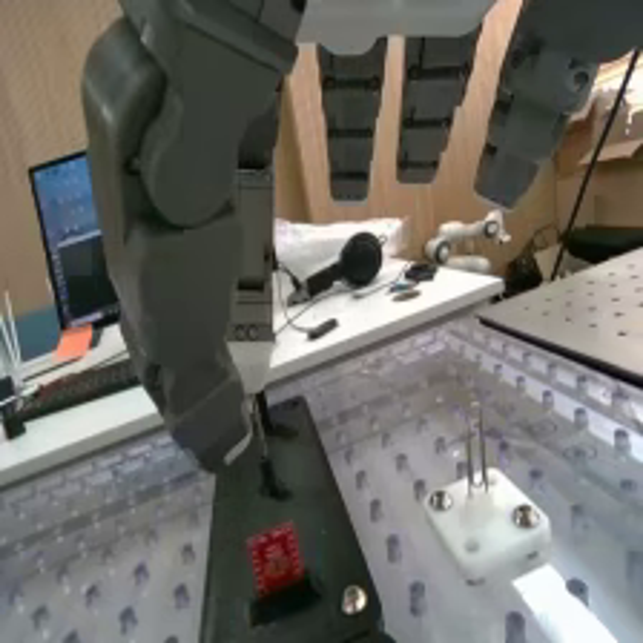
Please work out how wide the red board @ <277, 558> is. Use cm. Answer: 1.8
